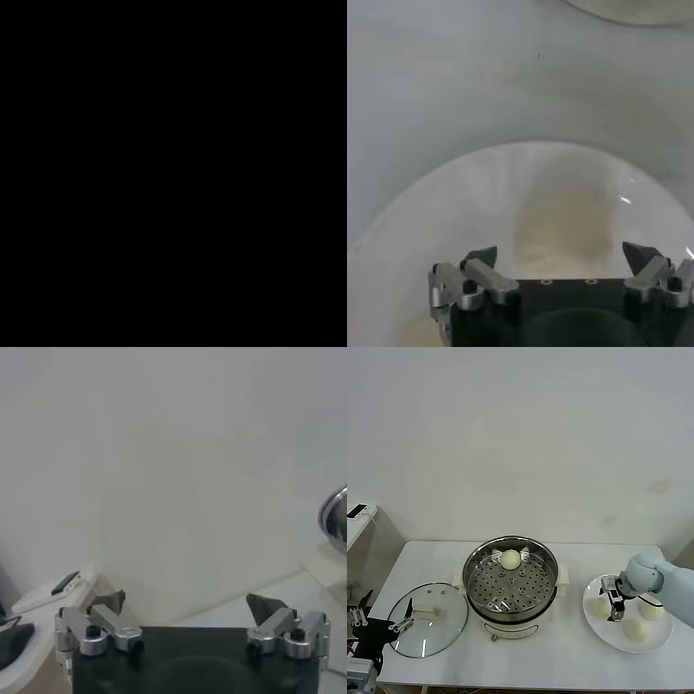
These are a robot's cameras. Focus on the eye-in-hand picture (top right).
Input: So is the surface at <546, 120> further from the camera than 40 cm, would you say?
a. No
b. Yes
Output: a. No
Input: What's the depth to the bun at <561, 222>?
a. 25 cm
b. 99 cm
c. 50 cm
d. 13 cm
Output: a. 25 cm
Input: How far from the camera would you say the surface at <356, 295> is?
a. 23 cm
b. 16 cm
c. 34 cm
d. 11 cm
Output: a. 23 cm
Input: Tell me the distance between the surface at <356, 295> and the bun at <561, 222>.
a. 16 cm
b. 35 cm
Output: a. 16 cm
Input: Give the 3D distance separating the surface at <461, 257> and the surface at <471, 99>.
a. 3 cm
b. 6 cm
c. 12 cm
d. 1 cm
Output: c. 12 cm
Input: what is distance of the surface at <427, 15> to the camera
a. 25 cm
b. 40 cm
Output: a. 25 cm
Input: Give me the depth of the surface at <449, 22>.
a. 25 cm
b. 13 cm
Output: a. 25 cm
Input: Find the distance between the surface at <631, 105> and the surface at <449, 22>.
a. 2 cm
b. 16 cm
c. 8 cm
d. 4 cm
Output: b. 16 cm
